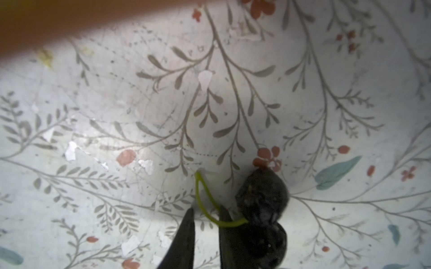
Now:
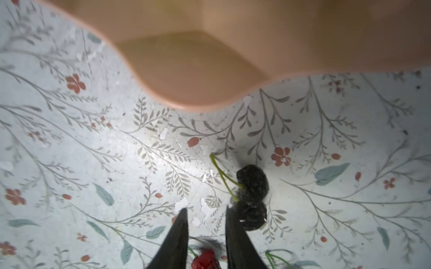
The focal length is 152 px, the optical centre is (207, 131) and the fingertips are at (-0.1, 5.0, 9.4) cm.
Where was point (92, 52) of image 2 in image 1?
out of view
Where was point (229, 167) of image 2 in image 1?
[191, 186]
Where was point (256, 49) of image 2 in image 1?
out of view
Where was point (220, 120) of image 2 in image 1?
[164, 117]
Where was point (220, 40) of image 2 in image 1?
out of view
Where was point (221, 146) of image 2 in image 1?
[175, 158]
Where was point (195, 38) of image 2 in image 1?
out of view
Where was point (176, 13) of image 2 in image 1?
out of view
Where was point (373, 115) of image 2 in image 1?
[399, 84]
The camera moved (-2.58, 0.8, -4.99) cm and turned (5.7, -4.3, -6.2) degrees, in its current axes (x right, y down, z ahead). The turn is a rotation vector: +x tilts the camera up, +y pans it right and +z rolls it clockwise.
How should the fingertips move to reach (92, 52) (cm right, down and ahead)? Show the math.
Match in image 1: out of view, so can't triangulate
Depth by eye ≈ 11.4 cm
Right of the camera ≈ -8.7 cm
Down from the camera ≈ -5.6 cm
Offset = (right, down, depth) − fingertips = (-8.7, -5.6, 11.4) − (-0.1, 5.0, 9.4) = (-8.6, -10.6, 2.0) cm
Would the fingertips close on that exact spot? no
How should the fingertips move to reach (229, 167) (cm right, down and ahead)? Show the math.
Match in image 1: (191, 186)
Lens distortion: small
Without the rotation = (191, 186) rotated by (-5.7, 4.3, 6.2) degrees = (195, 202)
Parallax in y = 202 − 167 = 35 px
Pixels from centre = 202 − 131 = 71 px
Depth = (focal length × move down − pixels from centre × move ahead) / parallax = (152 × 0.8 − 71 × (-4.99)) / 35 = (121.6 − (-354.29)) / 35 = 475.89 / 35 = 13.6 cm
Right of the camera = (x − centre x) × depth / focal length = (229 − 207) × 13.6 / 152 = 2.0 cm
Down from the camera = (y − centre y) × depth / focal length = (167 − 131) × 13.6 / 152 = 3.2 cm
Offset = (right, down, depth) − fingertips = (2.0, 3.2, 13.6) − (-0.1, 5.0, 9.4) = (2.1, -1.8, 4.2) cm
Would the fingertips close on that exact spot? no
